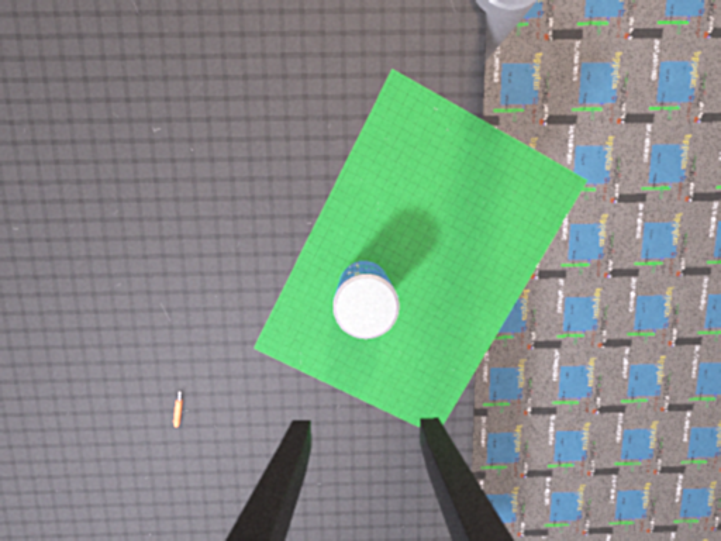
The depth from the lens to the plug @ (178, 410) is 0.48 m.
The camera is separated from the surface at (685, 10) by 1.26 m.
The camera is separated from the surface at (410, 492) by 0.51 m.
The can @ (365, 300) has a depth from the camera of 0.34 m.
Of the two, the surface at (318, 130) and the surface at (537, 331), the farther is the surface at (537, 331).
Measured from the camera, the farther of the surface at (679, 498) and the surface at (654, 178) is the surface at (679, 498).
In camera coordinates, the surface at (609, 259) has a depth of 1.39 m.
